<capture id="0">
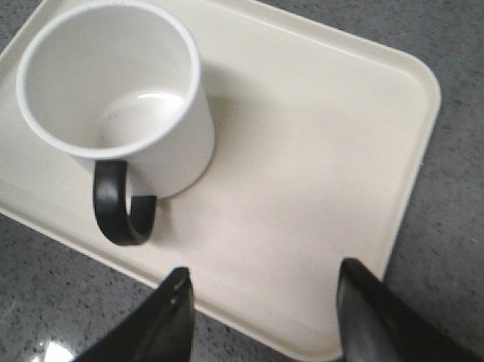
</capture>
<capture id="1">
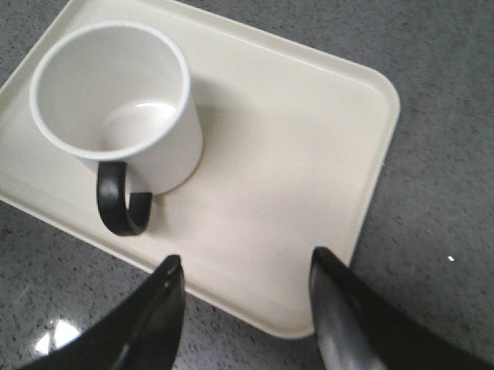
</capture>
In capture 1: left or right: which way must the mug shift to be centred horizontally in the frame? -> right
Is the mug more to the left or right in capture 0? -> left
